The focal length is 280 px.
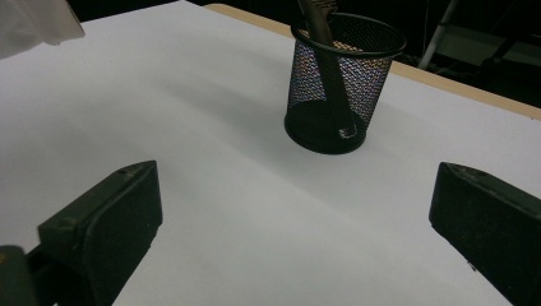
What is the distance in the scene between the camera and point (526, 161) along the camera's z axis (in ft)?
0.88

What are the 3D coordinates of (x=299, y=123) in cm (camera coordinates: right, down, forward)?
(2.7, -2.8, 25.3)

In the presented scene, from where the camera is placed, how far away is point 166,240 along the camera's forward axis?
0.609 feet

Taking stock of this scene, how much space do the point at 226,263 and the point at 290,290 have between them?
4.3cm

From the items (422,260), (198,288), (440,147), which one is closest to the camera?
(198,288)

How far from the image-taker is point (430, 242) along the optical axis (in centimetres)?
19.7

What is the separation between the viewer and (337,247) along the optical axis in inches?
7.47

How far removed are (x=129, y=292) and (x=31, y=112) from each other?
227 millimetres

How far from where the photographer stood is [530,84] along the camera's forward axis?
2.799ft

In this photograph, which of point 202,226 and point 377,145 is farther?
point 377,145

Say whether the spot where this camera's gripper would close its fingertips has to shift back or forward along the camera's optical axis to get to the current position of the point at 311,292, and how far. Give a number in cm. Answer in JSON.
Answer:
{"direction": "forward", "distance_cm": 5.5}

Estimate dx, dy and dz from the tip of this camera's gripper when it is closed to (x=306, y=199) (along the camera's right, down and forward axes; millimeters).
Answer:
(20, 28, 106)

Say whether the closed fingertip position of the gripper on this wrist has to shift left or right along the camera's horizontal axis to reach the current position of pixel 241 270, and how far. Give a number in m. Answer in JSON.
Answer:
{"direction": "left", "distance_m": 0.026}

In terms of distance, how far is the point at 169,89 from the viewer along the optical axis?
0.32 meters

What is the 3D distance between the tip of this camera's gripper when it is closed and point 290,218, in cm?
10.1

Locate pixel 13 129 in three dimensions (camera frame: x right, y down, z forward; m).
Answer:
(-0.236, -0.022, 0.253)

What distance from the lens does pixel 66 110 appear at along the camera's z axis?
0.28 meters

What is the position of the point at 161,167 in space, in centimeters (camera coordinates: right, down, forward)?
(-9.0, 1.2, 23.2)

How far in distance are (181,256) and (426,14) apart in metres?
1.78

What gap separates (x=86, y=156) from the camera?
0.774ft

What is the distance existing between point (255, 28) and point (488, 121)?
0.36 metres

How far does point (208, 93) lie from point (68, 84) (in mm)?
160

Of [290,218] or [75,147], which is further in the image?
[75,147]

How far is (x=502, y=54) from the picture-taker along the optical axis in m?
0.77

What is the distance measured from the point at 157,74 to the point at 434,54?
5.172ft

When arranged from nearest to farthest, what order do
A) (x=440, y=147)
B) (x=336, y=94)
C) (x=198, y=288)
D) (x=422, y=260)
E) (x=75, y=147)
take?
(x=198, y=288) < (x=422, y=260) < (x=336, y=94) < (x=75, y=147) < (x=440, y=147)

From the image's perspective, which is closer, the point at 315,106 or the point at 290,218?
the point at 290,218
